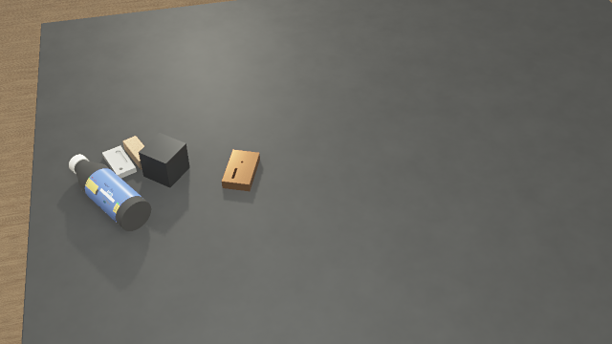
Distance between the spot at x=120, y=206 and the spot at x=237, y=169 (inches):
7.9
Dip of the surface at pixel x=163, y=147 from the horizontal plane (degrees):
0
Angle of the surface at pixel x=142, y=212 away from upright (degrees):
0
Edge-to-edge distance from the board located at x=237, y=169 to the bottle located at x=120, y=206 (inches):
4.7
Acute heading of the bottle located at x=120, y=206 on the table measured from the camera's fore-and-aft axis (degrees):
44
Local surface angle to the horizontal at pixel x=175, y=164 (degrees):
90
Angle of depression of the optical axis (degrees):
44
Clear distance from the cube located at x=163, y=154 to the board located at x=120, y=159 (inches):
0.6
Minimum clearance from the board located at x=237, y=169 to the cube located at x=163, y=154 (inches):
2.5
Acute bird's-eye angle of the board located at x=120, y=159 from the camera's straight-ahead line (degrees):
33
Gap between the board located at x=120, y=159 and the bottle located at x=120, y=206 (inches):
0.5
